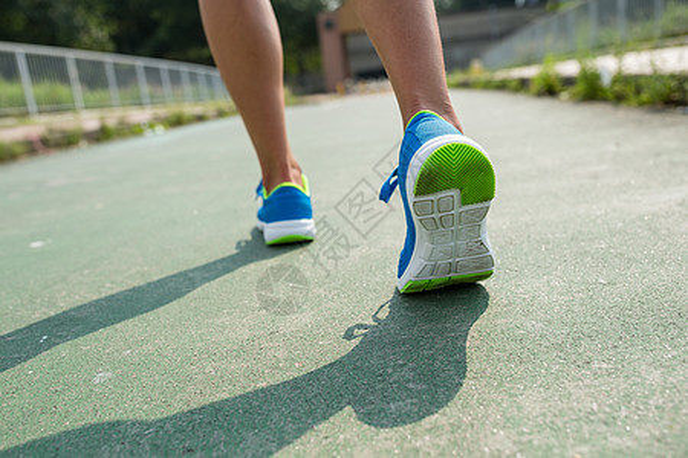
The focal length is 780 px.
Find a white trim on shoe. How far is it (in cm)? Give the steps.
Position in the image: (286, 229)
Endpoints: (259, 229), (314, 226)
Span in pixels = √((314 − 259)² + (229 − 226)²) = 55 px
Real span ≈ 7.8 cm
Depth = focal length × real span / span in pixels = 780 × 7.8 / 55 = 110.6 cm
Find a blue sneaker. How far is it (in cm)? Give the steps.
Position in the image: (442, 205)
Endpoints: (438, 115), (447, 284)
Span in pixels = √((447 − 438)² + (284 − 115)²) = 169 px
Real span ≈ 17.4 cm
Depth = focal length × real span / span in pixels = 780 × 17.4 / 169 = 80.3 cm
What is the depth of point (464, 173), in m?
0.78
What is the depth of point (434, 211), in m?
0.79
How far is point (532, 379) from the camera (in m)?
0.70
